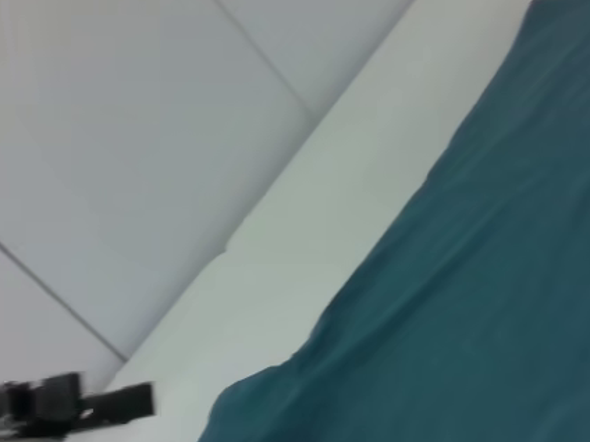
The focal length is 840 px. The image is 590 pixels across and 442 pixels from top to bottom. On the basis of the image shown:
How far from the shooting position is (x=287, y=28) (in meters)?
1.040

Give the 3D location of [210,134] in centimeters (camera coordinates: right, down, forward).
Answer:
(-9.7, -10.0, 97.5)

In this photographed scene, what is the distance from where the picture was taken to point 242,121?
39.39 inches

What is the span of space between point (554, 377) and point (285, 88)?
0.671 meters

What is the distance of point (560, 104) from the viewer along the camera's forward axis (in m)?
0.643

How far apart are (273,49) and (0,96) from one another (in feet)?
1.096

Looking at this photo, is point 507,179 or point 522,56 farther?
point 522,56

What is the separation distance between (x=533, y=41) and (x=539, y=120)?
148 millimetres

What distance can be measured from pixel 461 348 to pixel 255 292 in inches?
12.38

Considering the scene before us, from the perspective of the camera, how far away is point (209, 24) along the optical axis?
985mm

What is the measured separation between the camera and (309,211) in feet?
2.753

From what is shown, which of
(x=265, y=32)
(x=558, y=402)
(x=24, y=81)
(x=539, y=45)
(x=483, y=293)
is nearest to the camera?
(x=558, y=402)

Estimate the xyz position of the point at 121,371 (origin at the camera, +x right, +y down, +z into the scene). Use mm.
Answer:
(-183, 160, 877)

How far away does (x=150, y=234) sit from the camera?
926 millimetres

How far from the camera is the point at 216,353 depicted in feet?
2.414

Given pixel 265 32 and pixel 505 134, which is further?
pixel 265 32

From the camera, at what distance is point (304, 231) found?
81.3 cm

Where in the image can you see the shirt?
(500, 384)
